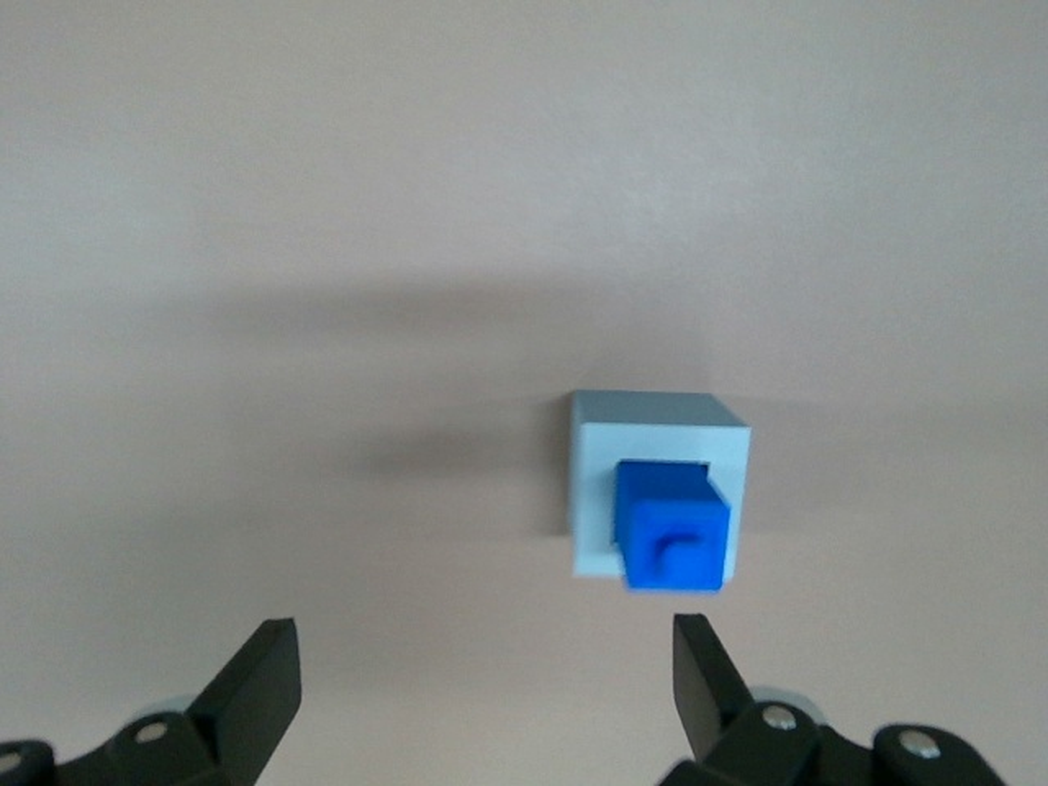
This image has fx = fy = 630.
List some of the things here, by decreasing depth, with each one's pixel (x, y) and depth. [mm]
- light blue box: [608, 428]; 344 mm
- blue block: [672, 524]; 294 mm

